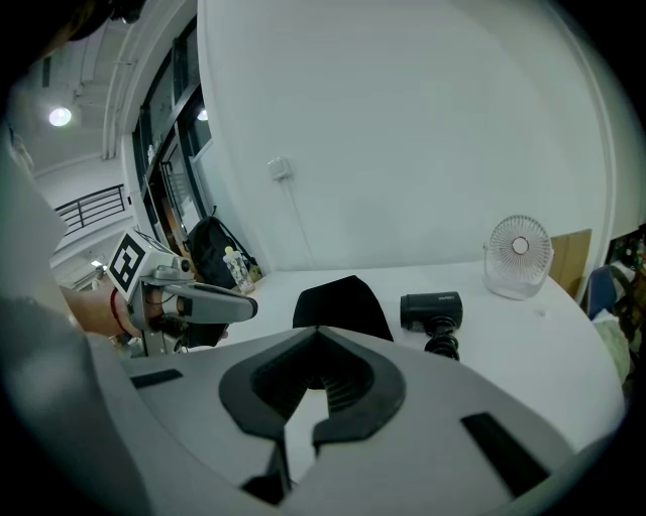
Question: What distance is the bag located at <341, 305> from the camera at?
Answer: 15.8 inches

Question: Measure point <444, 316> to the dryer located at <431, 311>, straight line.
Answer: 1.0 inches

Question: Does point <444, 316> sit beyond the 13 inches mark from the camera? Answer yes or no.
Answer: no

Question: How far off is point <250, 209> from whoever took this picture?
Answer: 32.0 inches

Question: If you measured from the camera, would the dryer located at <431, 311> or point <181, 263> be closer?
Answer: point <181, 263>

